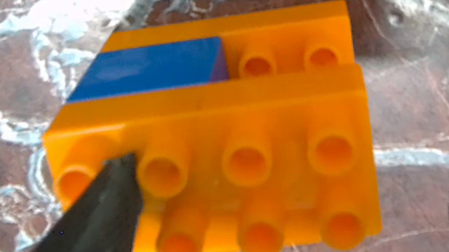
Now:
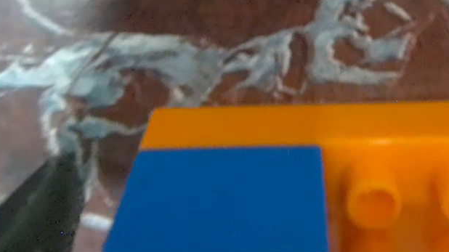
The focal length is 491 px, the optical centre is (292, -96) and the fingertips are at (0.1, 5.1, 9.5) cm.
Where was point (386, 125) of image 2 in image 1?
[266, 20]
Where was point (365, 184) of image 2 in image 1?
[249, 55]
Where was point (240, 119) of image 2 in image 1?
[167, 30]
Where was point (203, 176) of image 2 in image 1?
[135, 59]
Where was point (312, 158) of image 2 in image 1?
[213, 43]
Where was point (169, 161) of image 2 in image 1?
[116, 55]
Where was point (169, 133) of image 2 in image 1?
[117, 42]
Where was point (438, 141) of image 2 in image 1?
[299, 24]
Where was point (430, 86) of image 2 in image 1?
out of view
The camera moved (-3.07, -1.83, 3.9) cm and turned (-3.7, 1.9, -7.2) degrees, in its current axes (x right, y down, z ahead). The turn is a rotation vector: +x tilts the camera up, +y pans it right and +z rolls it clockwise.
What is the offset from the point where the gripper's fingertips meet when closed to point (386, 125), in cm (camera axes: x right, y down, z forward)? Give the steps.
Same point in image 1: (266, 20)
Lens distortion: small
With the camera's turn undone = (266, 20) rotated by (3.7, -1.9, 7.2) degrees = (238, -18)
Shift in x = 238 − 386 = -148 px
Pixels from centre = 238 − 292 = -54 px
Depth = (focal length × move right − pixels from centre × move ahead) ÷ shift = (491 × (-3.07) − (-54) × 3.9) ÷ (-148) = (-1507.37 − (-210.6)) ÷ (-148) = -1296.77 ÷ (-148) = 8.8 cm
Right of the camera ≈ 1.7 cm
Down from the camera ≈ 3.7 cm
Offset = (right, down, depth) − fingertips = (1.7, 3.7, 8.8) − (0.1, 5.1, 9.5) = (1.6, -1.4, -0.7) cm
Is that point where the fingertips would close? maybe
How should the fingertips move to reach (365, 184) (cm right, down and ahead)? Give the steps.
Same point in image 1: (249, 55)
Lens distortion: small
With the camera's turn undone = (249, 55) rotated by (3.7, -1.9, 7.2) degrees = (217, 14)
Shift in y = 14 − 184 = -170 px
Pixels from centre = 14 − (-96) = 110 px
Depth = (focal length × move down − pixels from centre × move ahead) ÷ shift = (491 × (-1.83) − 110 × 3.9) ÷ (-170) = (-898.53 − 429) ÷ (-170) = -1327.53 ÷ (-170) = 7.8 cm
Right of the camera ≈ 1.2 cm
Down from the camera ≈ 4.2 cm
Offset = (right, down, depth) − fingertips = (1.2, 4.2, 7.8) − (0.1, 5.1, 9.5) = (1.1, -0.9, -1.7) cm
Is that point where the fingertips would close? maybe
